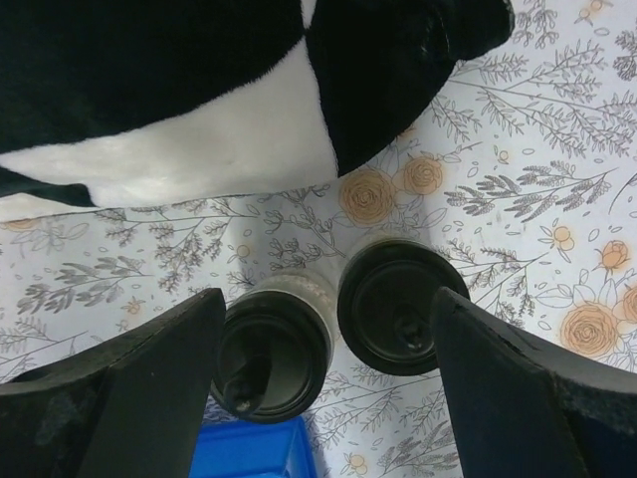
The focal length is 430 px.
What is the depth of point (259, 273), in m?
0.31
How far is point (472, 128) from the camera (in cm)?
29.3
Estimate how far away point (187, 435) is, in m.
0.11
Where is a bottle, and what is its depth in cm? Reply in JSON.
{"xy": [395, 273], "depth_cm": 19.5}
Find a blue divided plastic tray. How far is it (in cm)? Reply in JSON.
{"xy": [243, 450], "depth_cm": 27.4}
